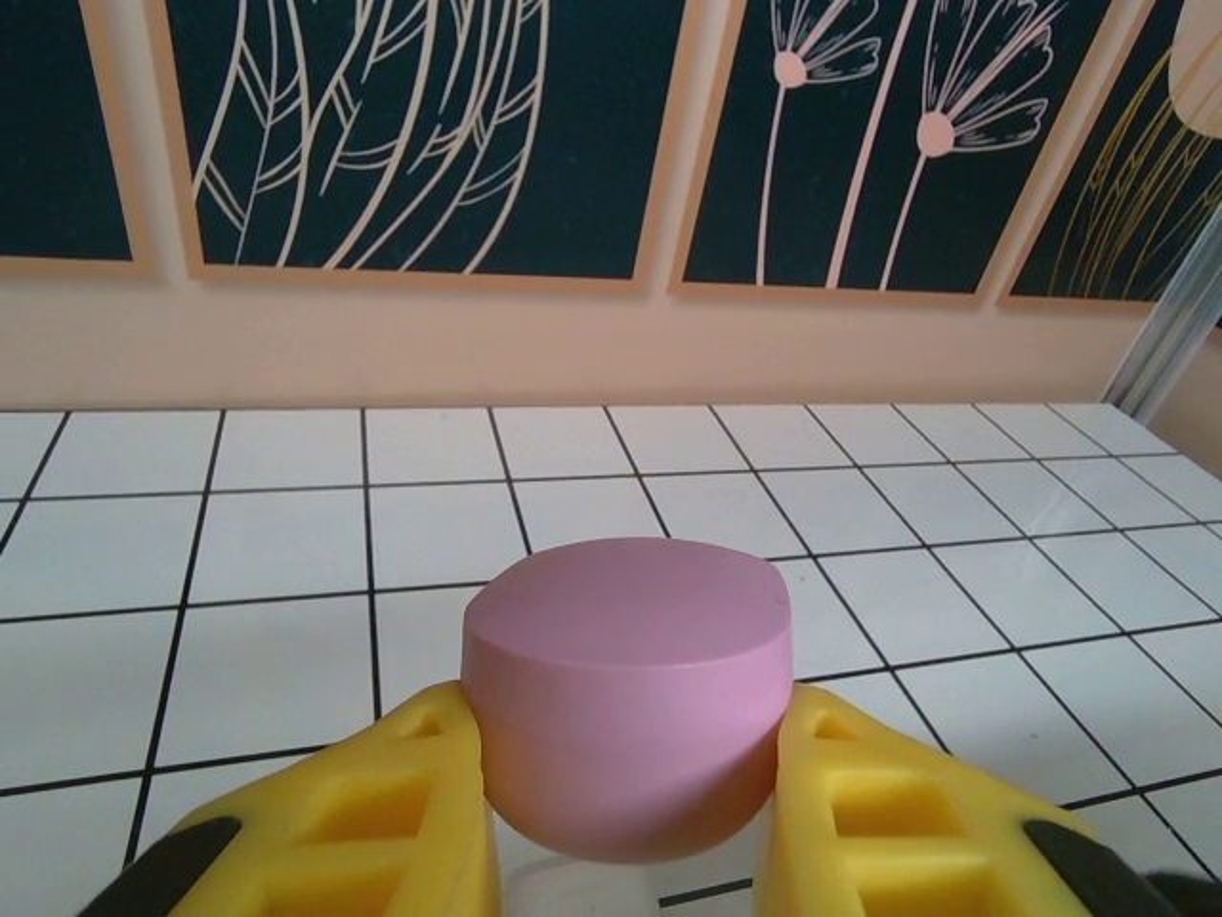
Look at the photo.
the charging case at pixel (631, 650) camera range: 75 mm
the charging case at pixel (631, 650) span across: 35 mm
